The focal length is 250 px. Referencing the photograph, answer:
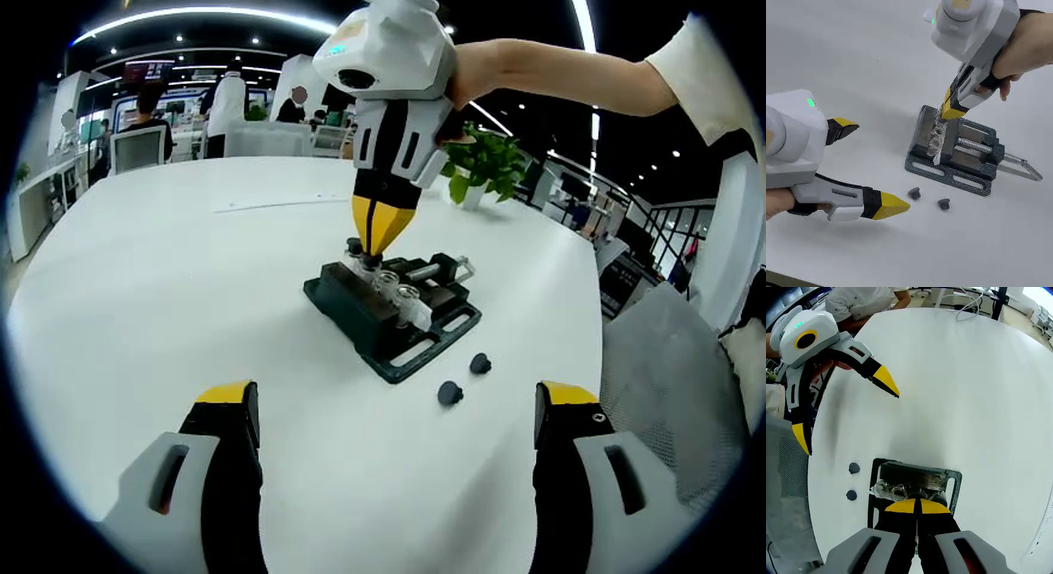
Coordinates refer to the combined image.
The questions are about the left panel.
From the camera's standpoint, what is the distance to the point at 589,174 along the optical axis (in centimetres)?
369.4

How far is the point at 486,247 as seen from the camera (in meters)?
0.507

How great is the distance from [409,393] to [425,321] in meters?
0.058

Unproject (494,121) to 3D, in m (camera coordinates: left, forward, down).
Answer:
(-2.232, 4.354, -3.413)

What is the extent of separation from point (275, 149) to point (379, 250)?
4.080 feet

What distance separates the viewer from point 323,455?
11.7 cm

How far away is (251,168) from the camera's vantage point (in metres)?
0.654

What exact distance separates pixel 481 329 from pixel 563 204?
4.470 m

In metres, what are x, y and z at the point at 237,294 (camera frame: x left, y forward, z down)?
(0.147, 0.209, 0.015)

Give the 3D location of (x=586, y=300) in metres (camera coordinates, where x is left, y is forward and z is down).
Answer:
(-0.430, 0.433, 0.045)

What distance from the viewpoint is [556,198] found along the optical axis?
358.5 cm

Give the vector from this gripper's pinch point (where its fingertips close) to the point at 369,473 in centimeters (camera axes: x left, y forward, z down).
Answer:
(1.6, -0.2, 5.3)

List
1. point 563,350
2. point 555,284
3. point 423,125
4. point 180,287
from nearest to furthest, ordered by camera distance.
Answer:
point 423,125, point 180,287, point 563,350, point 555,284

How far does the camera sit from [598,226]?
3309 millimetres

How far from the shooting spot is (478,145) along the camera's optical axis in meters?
0.641

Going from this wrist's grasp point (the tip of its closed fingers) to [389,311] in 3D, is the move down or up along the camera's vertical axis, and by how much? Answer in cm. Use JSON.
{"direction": "up", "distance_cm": 3.6}

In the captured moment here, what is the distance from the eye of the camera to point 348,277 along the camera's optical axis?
0.669 ft

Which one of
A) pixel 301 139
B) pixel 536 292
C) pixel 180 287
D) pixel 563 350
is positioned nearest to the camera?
pixel 180 287

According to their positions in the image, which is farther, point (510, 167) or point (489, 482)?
point (510, 167)

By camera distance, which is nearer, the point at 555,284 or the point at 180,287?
the point at 180,287

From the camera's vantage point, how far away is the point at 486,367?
0.198 metres

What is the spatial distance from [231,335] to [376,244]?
0.138 m

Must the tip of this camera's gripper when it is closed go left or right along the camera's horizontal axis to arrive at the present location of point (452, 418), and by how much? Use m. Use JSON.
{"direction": "right", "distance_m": 0.041}

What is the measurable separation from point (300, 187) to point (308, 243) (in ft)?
1.024

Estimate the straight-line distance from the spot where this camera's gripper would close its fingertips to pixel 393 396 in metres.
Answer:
0.057

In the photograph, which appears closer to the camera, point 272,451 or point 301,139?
point 272,451

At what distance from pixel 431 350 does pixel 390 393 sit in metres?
0.058
